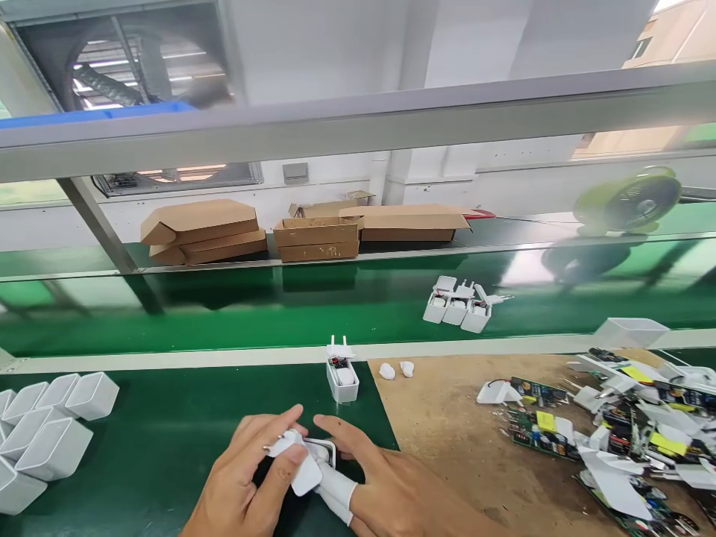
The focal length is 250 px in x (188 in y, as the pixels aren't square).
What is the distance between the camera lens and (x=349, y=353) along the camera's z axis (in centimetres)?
36.5

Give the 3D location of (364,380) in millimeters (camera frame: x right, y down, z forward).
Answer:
(6, 225, 397)

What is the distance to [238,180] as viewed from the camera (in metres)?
1.903

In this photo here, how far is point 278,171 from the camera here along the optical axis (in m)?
1.865

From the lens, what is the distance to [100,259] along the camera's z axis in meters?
0.937

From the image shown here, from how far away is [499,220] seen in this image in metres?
1.266

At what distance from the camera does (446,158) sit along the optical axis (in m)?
1.783

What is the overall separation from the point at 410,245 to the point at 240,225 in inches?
23.89

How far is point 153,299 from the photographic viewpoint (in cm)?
78.0

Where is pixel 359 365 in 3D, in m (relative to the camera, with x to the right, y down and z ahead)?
(-0.001, 0.209, 0.422)

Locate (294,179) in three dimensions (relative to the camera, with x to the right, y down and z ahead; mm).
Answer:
(-512, -974, 1961)

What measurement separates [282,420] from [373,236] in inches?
31.29

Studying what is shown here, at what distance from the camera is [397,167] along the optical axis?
6.227 ft

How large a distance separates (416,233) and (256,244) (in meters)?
0.557

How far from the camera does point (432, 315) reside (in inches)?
21.64
